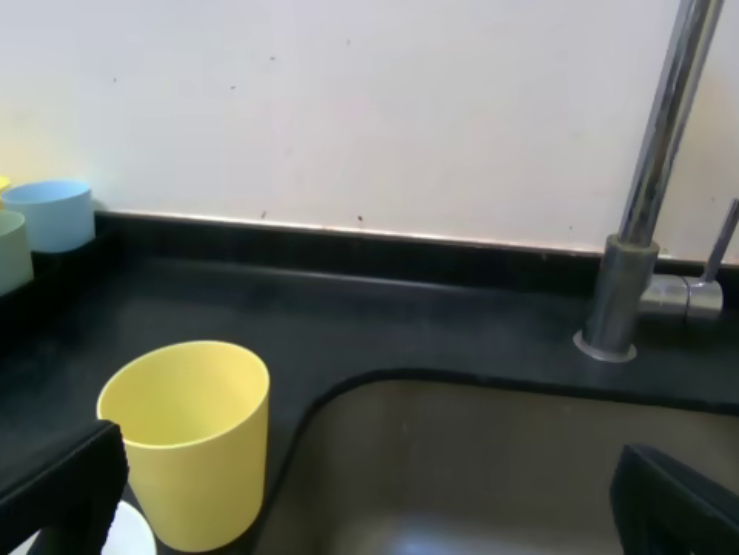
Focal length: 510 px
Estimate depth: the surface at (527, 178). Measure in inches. It's about 18.1 inches away.
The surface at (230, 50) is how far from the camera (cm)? About 45.0 centimeters from the camera.
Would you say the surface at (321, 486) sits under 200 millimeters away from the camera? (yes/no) No
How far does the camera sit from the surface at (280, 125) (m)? Depth: 0.473 meters.
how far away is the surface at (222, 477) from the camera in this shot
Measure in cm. It's about 22.2 centimeters away.
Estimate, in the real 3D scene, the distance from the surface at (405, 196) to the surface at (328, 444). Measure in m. Close to 0.248 meters.
